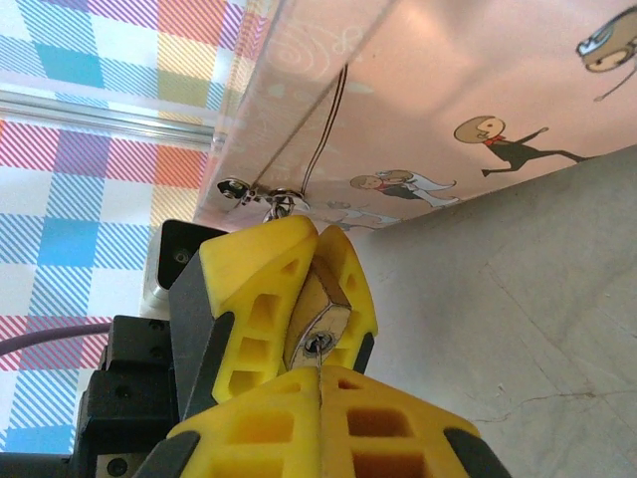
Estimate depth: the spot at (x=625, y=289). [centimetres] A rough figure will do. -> 11
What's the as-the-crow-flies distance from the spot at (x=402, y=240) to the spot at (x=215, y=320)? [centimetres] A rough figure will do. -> 14
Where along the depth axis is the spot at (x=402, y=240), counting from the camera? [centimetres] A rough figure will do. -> 22
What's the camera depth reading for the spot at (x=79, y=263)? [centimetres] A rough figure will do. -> 70
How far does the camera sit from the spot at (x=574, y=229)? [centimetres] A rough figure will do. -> 13
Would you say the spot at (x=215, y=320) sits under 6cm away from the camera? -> no
